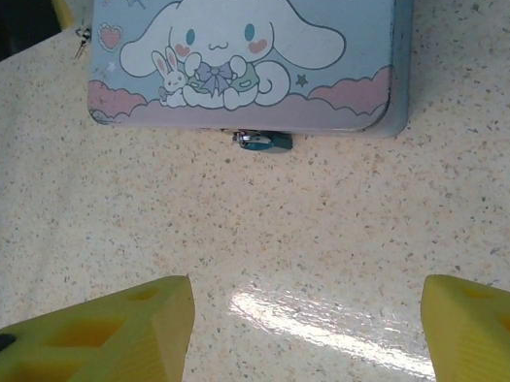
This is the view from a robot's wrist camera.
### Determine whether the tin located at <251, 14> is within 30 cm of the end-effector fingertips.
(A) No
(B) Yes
B

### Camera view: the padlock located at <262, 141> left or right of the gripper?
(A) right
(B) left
B

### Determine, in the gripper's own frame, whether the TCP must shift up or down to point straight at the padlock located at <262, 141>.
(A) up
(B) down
B

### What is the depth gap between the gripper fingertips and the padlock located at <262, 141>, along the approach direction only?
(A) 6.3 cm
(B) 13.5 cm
B

